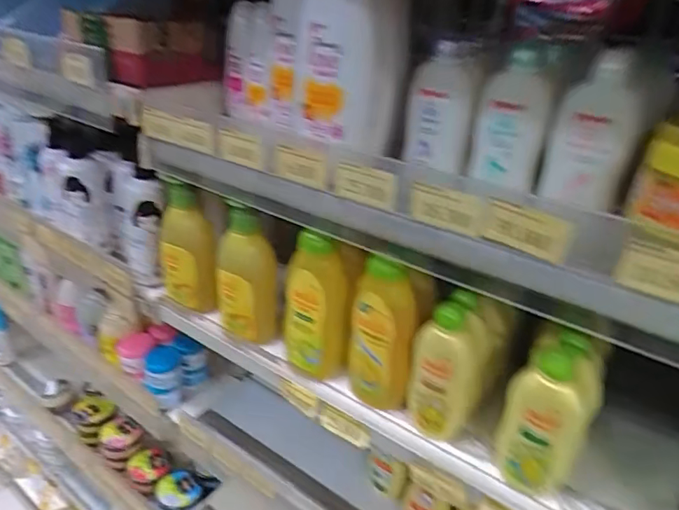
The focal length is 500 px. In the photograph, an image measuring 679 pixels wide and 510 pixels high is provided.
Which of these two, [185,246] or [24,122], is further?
[24,122]

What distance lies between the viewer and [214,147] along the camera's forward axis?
0.473 metres

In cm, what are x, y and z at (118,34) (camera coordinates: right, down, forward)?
(-22.7, -22.6, 51.4)

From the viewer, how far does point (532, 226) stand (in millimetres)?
319

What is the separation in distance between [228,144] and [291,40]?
107mm

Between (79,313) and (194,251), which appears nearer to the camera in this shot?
(194,251)

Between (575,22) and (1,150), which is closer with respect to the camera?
(575,22)

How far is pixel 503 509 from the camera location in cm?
39.9

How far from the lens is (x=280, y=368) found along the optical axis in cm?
51.7

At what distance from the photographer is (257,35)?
1.699 ft

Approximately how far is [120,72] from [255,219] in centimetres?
21.7

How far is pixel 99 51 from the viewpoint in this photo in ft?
1.654

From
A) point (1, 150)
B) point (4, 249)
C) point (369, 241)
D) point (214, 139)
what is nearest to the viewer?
point (369, 241)

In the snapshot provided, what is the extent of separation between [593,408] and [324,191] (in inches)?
10.64

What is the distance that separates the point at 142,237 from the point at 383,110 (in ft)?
1.155

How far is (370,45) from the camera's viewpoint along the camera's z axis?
0.421 m

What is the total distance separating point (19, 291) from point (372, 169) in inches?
34.84

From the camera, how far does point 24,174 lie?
75.5cm

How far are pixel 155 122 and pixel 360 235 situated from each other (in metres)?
0.261

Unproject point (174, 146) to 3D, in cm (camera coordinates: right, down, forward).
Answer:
(-16.8, -11.0, 51.2)

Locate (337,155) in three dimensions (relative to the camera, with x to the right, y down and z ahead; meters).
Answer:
(-0.001, -0.078, 0.391)

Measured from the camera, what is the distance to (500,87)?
15.34 inches

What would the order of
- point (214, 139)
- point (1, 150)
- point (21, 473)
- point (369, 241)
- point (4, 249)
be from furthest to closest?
1. point (21, 473)
2. point (4, 249)
3. point (1, 150)
4. point (214, 139)
5. point (369, 241)
